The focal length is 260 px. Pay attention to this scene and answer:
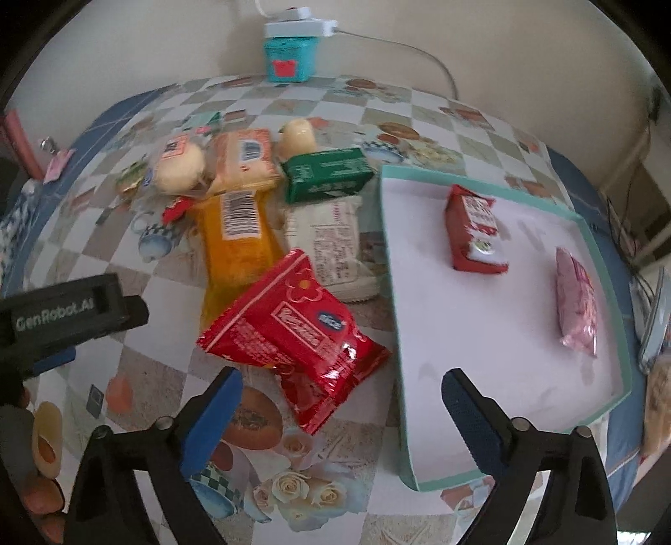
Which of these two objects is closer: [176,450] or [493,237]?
[176,450]

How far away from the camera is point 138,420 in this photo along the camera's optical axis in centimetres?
12.4

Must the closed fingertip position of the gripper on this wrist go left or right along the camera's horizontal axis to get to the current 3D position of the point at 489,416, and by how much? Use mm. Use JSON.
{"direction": "right", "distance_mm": 49}

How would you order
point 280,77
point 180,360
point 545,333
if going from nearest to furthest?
1. point 180,360
2. point 545,333
3. point 280,77

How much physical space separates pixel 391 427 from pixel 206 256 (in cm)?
15.4

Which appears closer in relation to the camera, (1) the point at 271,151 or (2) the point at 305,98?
(1) the point at 271,151

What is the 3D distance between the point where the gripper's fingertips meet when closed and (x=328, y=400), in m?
0.023

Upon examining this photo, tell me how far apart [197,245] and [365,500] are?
0.220 meters

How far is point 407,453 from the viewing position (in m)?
0.112

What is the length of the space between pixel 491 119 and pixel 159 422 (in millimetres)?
559

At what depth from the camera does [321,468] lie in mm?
130

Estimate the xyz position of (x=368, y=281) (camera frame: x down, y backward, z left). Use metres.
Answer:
(-0.010, -0.172, -0.019)

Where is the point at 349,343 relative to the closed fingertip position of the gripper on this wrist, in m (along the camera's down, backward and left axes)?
(-0.013, 0.005, -0.004)

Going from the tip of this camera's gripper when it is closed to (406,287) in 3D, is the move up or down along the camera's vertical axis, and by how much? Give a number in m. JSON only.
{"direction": "up", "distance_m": 0.042}

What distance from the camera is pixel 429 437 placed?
0.460 feet

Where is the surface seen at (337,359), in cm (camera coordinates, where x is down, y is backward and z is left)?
(3.1, -12.1, 0.1)

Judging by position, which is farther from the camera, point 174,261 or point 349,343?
point 174,261

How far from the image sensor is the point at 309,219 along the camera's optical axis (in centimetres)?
17.6

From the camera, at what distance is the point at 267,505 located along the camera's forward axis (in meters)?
0.115

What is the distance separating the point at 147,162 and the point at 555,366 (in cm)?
45.8

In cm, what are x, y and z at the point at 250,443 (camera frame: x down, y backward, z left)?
(9.0, -13.2, 5.5)

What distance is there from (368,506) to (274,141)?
13.28 inches

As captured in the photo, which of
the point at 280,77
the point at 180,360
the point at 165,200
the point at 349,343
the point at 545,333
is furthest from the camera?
the point at 280,77

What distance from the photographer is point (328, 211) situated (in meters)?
0.180

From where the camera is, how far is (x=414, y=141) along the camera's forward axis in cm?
26.4

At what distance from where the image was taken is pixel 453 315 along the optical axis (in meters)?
0.174

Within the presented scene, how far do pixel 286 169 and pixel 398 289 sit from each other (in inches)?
5.22
